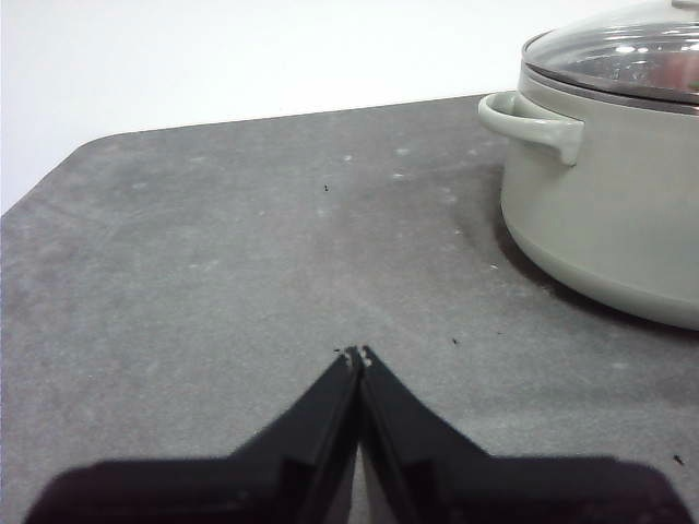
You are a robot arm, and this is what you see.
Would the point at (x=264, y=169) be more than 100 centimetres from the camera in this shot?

No.

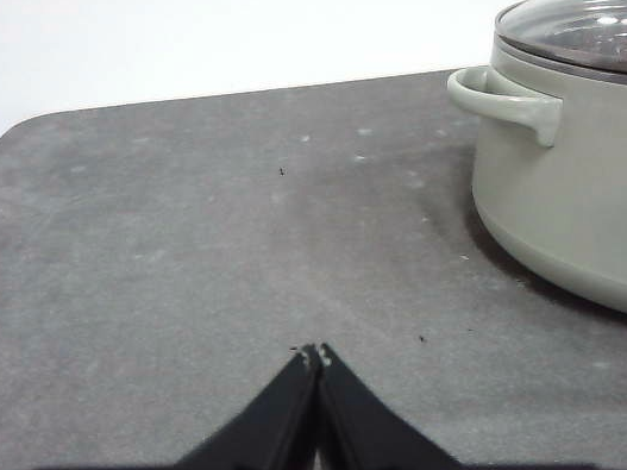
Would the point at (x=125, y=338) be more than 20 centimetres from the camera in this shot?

Yes.

